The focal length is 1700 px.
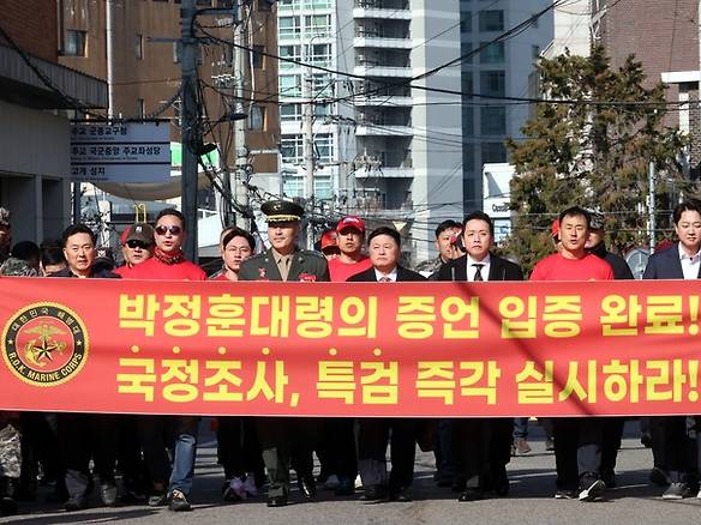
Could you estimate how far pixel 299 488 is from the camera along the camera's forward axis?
39.4 ft

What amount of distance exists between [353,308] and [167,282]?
1.24m

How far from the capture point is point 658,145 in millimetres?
57776

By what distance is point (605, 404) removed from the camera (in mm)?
11080

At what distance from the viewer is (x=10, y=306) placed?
11.1 meters

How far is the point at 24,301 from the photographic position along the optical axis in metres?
11.1

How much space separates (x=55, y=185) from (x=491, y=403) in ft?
54.3

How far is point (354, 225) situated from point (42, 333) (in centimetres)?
276

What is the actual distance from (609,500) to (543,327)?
1205 mm

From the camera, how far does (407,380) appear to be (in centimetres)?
1112

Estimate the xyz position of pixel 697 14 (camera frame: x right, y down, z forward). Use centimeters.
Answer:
(981, -699, 4781)

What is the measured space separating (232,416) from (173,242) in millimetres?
1250

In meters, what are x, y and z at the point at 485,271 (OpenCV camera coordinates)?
(0.93, 0.06, 11.63)

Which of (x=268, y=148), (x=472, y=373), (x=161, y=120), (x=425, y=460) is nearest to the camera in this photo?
(x=472, y=373)

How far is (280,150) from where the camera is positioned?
6682cm

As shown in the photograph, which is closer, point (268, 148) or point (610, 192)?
point (610, 192)

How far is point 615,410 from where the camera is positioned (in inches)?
436

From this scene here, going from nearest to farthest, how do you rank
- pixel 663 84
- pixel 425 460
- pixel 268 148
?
pixel 425 460 → pixel 663 84 → pixel 268 148

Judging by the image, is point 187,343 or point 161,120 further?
point 161,120

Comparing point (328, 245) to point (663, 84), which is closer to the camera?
point (328, 245)

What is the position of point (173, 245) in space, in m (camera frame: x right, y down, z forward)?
(-1.20, -0.12, 11.54)

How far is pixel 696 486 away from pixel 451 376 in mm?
1820

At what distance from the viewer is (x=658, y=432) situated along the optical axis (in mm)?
11508
